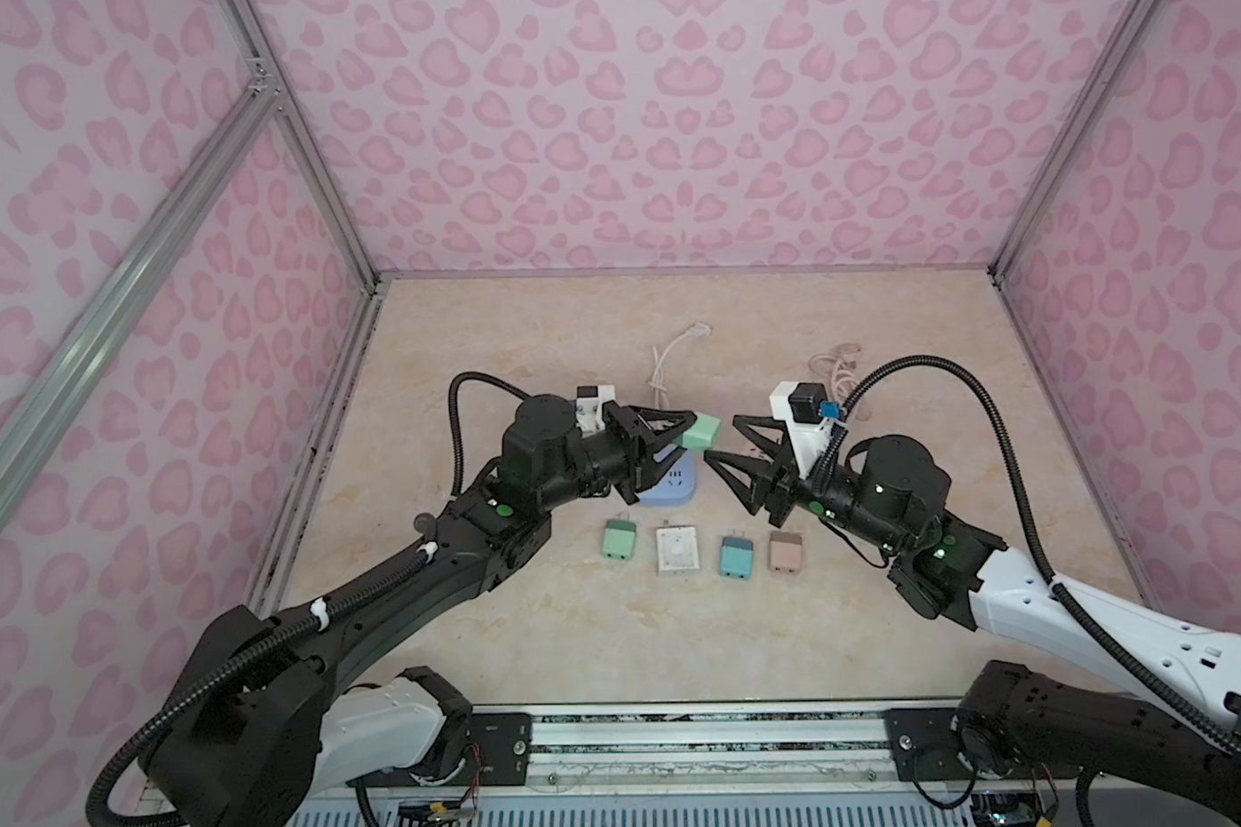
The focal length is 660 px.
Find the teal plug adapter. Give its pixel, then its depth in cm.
(736, 559), 87.2 cm
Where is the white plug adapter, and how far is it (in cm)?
(679, 551), 87.1 cm
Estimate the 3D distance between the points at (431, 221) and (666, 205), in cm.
41.5
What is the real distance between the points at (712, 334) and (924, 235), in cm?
44.3
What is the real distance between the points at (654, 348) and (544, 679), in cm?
49.2
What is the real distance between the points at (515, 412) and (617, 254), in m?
0.658
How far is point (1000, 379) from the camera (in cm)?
108.1
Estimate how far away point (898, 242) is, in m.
1.225
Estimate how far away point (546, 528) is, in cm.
62.2
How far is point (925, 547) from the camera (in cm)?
59.6
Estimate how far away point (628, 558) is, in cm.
88.3
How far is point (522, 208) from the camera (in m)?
1.157
